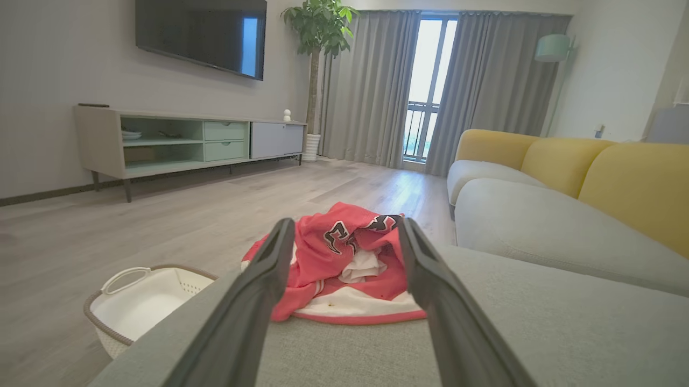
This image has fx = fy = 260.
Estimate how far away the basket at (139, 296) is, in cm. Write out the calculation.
Real span ≈ 26.8 cm
Edge pixels: (95, 331), (180, 265)
Apparent span = √((180 − 95)² + (331 − 265)²) = 108 px
Distance from the camera = focal length × real span ÷ apparent span = 260 × 26.8 ÷ 108 = 64.5 cm
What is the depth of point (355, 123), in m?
3.849
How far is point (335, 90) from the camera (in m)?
3.818
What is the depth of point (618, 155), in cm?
118.8
